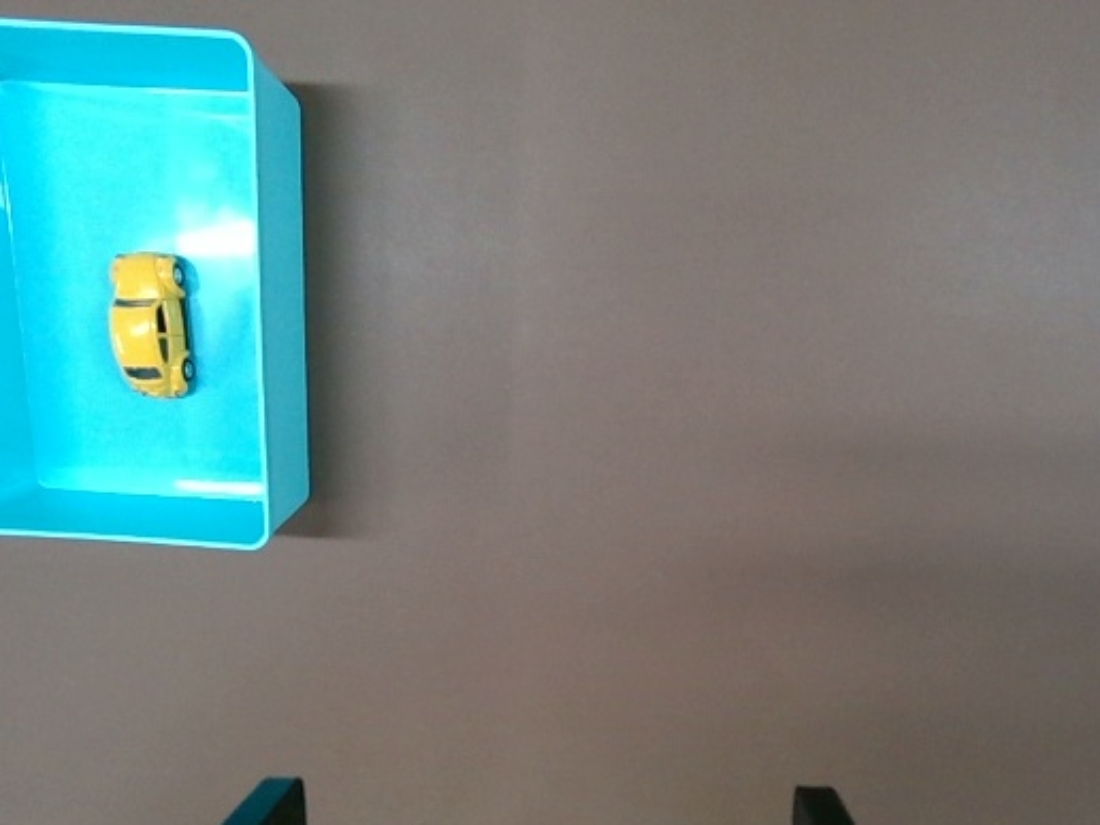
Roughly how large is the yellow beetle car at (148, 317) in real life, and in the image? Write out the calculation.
True size: about 10.4 cm
Opposite edges: (141, 252), (158, 398)
Size in pixels = sqrt((158 - 141)^2 + (398 - 252)^2) = 147 px
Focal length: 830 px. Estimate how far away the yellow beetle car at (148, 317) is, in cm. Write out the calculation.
Distance from the camera = focal length * true size / size in pixels = 830 * 10.4 / 147 = 58.7 cm
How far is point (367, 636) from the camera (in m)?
0.679
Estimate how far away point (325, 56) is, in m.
0.579
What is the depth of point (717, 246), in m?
0.604
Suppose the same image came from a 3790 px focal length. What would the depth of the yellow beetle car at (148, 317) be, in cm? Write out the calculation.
Distance from the camera = focal length * true size / size in pixels = 3790 * 10.4 / 147 = 268.1 cm
